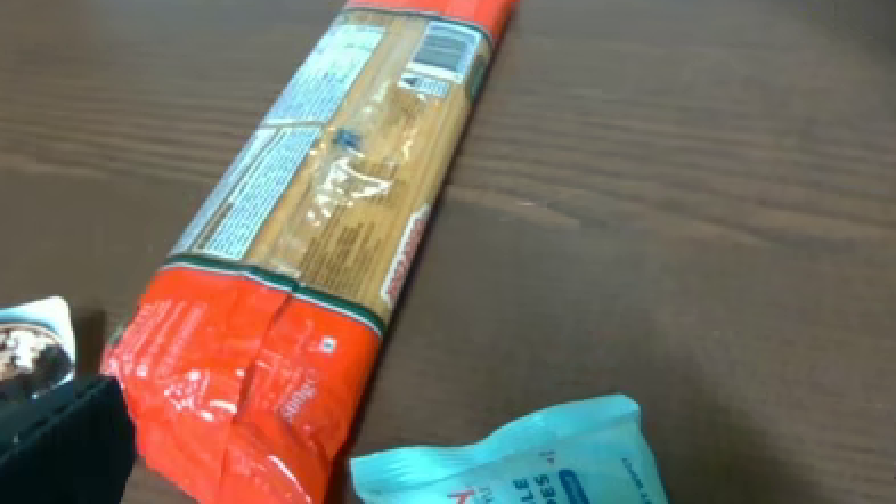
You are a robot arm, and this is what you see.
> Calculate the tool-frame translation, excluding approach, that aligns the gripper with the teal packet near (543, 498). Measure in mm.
The gripper should go 17 millimetres to the right and 82 millimetres down.
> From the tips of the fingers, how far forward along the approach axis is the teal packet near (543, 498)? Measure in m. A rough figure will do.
About 0.05 metres.
